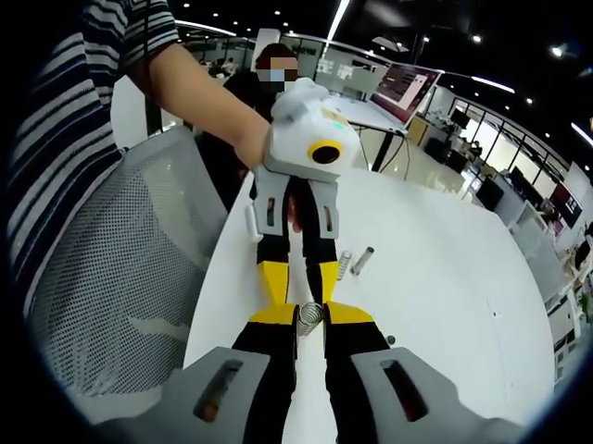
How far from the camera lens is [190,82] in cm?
17.1

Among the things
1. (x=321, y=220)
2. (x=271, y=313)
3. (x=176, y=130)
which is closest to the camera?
(x=271, y=313)

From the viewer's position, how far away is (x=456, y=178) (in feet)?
10.823

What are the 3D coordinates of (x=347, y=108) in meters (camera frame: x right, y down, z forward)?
(0.145, -0.369, 0.574)

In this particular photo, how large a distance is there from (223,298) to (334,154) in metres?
0.210

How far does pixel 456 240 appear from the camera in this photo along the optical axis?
1.370 ft

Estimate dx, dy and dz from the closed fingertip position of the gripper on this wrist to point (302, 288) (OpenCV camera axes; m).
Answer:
(-0.007, 0.033, 0.130)

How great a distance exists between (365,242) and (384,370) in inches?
12.10

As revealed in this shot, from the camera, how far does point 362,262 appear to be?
26.7 centimetres

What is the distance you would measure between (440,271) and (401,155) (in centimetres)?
349.0

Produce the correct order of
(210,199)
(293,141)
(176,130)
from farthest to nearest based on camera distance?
(210,199), (176,130), (293,141)

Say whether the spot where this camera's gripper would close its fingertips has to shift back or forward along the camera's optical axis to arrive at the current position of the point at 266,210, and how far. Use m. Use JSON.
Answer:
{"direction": "forward", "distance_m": 0.037}

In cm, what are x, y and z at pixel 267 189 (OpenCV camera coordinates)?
(-3.3, -2.6, 16.7)

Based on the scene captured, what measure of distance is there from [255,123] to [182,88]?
116 millimetres

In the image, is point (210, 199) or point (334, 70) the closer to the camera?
point (210, 199)

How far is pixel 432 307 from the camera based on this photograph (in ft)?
0.853

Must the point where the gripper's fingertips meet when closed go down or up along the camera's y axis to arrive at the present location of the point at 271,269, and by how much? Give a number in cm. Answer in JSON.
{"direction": "up", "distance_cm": 2.2}

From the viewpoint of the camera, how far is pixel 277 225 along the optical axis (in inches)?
6.41

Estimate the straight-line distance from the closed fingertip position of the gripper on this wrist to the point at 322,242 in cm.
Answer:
6.6

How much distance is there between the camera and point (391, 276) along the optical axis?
298mm

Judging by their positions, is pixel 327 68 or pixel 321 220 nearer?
pixel 321 220

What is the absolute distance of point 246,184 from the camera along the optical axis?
401 millimetres

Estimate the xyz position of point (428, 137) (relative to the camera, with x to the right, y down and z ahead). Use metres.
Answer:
(2.898, -1.906, 3.649)

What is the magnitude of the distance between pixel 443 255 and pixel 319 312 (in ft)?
1.299

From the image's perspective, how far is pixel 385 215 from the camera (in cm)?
42.2

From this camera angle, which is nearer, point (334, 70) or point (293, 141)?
point (293, 141)

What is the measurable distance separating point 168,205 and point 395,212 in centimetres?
45.9
